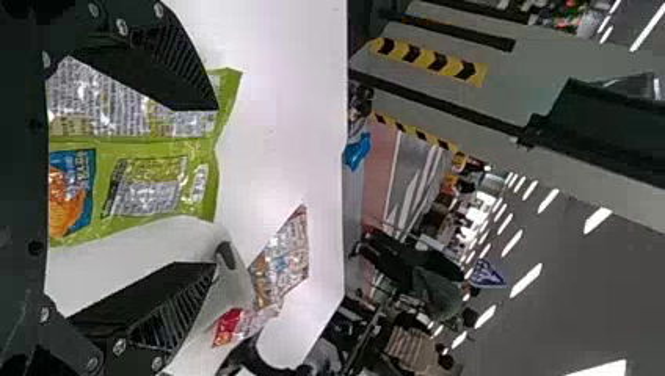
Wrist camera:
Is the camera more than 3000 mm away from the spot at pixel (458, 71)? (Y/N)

N

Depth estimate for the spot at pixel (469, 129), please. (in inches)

Maybe 96.3 in.

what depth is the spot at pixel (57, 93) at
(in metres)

Looks like 0.233 m.

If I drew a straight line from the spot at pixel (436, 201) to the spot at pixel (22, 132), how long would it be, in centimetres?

Best guess: 1191.7 cm.

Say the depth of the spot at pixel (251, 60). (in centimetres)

Looks like 39.1 cm.

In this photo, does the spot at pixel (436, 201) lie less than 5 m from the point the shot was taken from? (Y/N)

N

